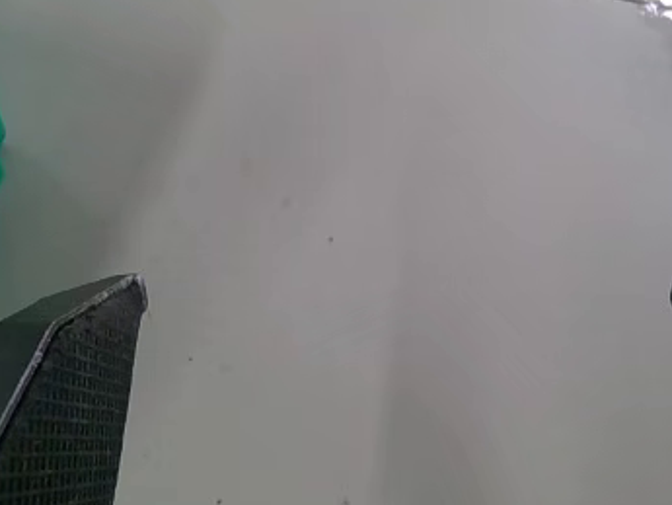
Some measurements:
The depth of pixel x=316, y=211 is 8.0 in.
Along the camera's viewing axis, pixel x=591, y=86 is 9.6 in out.
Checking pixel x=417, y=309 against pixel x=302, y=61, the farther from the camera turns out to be pixel x=302, y=61.
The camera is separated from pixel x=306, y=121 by 8.6 in.
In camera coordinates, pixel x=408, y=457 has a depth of 6.8 in.
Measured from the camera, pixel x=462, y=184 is 8.4 in away.
